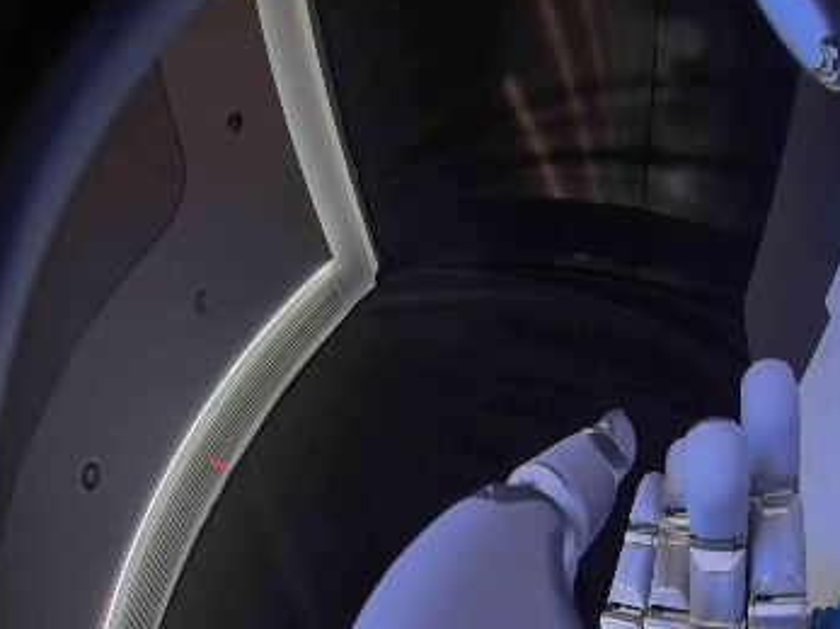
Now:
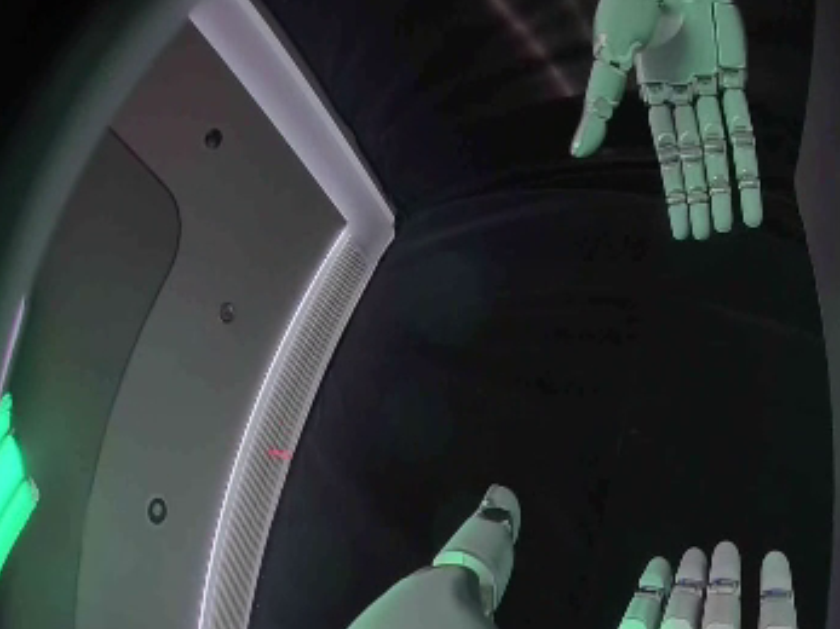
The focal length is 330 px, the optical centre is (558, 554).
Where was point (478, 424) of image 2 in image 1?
[418, 484]
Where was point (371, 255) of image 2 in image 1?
[349, 296]
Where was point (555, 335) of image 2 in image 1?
[506, 413]
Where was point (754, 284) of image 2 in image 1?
[699, 395]
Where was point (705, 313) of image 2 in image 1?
[650, 416]
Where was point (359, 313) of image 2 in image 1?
[325, 348]
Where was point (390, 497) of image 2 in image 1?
[321, 537]
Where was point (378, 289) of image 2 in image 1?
[348, 331]
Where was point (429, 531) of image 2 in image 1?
[351, 573]
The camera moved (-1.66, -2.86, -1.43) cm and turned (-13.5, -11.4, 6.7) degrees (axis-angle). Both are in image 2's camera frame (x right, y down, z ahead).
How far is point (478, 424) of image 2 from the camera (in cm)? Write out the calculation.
Match in image 1: (418, 484)
Lens distortion: too large to triangulate
Estimated depth ~ 79.8 cm
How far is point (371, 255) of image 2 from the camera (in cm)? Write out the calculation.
Match in image 1: (349, 296)
Lens distortion: too large to triangulate
Estimated depth ~ 106.7 cm
